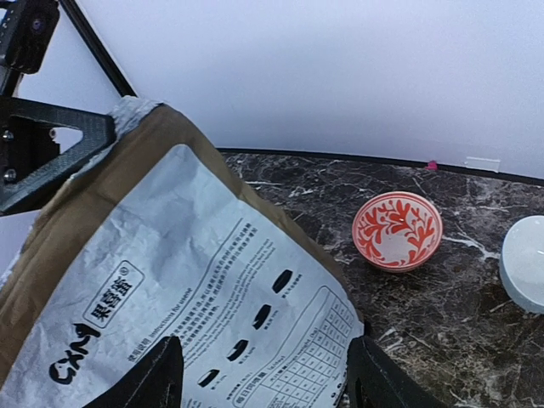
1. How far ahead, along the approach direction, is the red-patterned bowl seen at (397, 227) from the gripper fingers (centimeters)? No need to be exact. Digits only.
26
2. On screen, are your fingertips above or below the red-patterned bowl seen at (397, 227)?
below
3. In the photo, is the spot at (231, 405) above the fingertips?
no
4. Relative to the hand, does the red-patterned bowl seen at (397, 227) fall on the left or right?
right
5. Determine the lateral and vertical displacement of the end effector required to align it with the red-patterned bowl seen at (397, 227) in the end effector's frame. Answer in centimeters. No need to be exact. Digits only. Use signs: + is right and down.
[18, 10]
